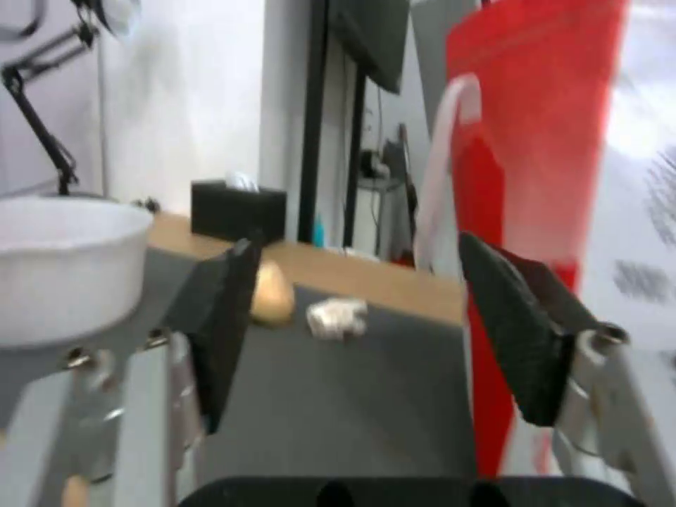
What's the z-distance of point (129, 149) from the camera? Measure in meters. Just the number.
1.030
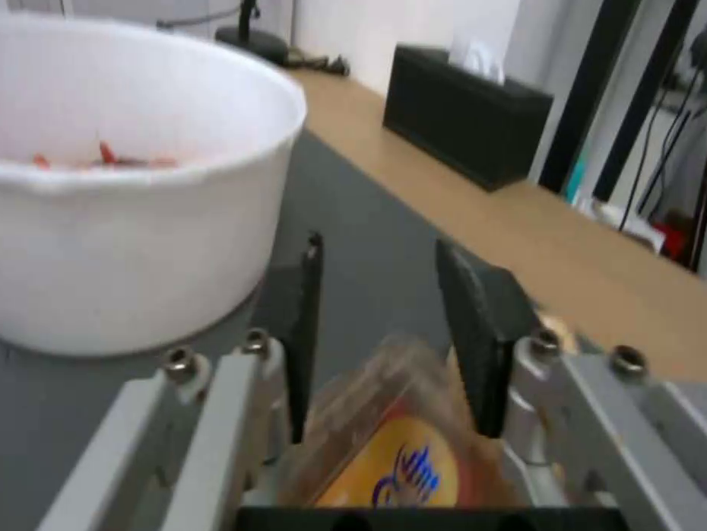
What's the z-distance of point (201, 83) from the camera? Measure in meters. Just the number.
0.326
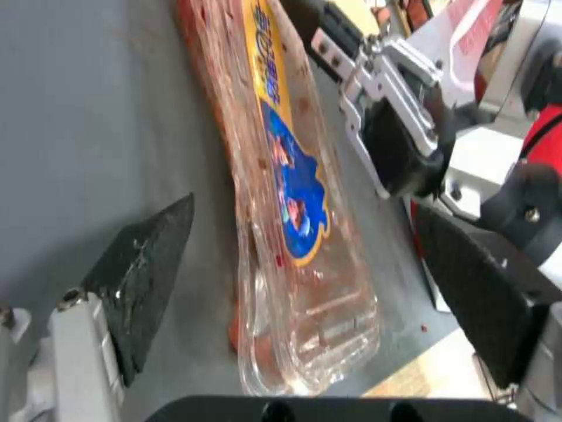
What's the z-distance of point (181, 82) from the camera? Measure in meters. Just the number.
0.172
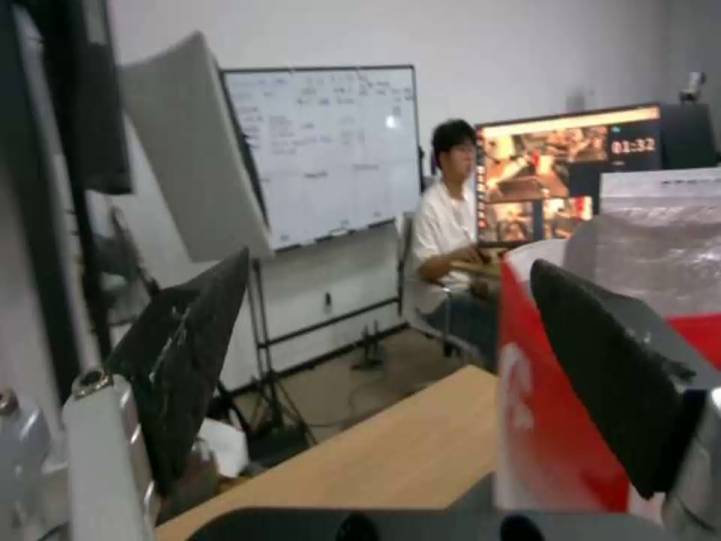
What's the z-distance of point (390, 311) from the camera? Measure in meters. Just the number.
3.380
